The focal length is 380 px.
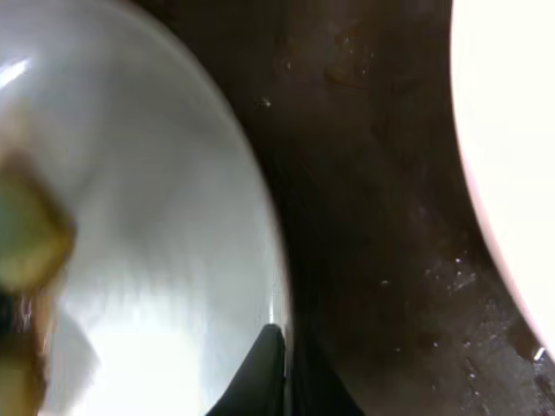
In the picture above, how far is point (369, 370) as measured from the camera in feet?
0.332

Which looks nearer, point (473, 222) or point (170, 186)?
point (473, 222)

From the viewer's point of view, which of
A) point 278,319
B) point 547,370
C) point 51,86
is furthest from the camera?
point 51,86

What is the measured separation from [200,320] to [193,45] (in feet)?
0.280

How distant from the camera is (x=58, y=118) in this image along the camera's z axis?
0.440ft

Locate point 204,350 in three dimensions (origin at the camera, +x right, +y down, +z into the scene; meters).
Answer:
(-0.022, 0.044, 0.115)

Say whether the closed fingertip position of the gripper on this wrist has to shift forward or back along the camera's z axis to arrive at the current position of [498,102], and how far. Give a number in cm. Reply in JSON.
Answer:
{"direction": "back", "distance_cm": 3.1}

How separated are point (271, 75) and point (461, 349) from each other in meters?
0.089

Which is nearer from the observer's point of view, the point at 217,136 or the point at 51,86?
the point at 217,136

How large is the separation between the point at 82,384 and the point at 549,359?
0.144 m

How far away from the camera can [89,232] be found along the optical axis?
0.432ft

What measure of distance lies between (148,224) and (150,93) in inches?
1.65

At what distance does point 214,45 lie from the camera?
0.376 ft

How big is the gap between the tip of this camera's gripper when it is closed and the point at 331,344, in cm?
1.7

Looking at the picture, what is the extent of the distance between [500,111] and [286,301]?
7.1 centimetres

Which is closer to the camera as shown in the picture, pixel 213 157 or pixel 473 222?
pixel 473 222

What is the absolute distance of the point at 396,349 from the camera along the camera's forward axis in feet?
0.322

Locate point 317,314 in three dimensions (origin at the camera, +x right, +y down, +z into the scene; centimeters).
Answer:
(1.1, 3.0, 10.6)

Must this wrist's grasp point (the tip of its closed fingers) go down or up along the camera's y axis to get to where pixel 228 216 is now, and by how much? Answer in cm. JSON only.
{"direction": "up", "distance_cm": 3.2}

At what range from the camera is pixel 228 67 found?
0.113 metres

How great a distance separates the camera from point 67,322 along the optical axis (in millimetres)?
136

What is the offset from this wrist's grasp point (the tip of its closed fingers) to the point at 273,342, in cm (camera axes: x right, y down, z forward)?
(-0.3, -0.5, -1.3)

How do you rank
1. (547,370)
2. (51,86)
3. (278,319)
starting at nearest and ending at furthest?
1. (547,370)
2. (278,319)
3. (51,86)

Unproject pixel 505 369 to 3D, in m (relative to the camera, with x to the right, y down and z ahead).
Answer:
(0.055, 0.039, 0.088)

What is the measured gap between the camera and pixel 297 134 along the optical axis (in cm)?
10.6

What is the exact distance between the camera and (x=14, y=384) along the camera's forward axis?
0.135 meters
